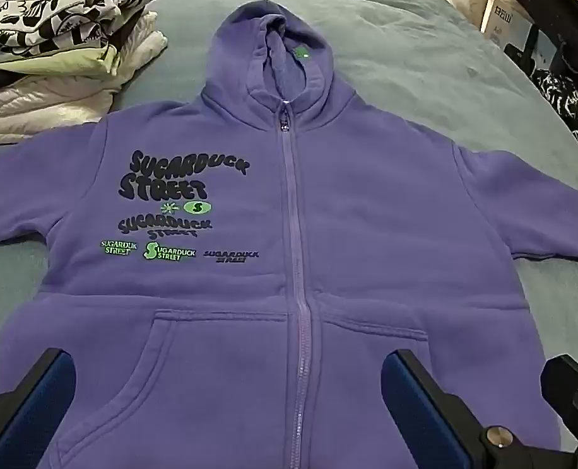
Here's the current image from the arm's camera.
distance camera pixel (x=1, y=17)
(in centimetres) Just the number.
34.9
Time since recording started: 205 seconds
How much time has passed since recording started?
205 seconds
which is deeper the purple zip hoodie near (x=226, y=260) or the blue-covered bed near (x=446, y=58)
blue-covered bed
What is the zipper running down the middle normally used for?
Opening and closing the garment
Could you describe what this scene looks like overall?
A purple garment with a hood and a front zipper is spread out flat on a grey-green fabric surface, with black and green lettering printed on its chest. A pile of folded fabrics, some cream and some black-and-white patterned, sits in the upper left corner. Dark gripper parts show at the bottom left and right of the view.
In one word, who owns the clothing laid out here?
Unknown
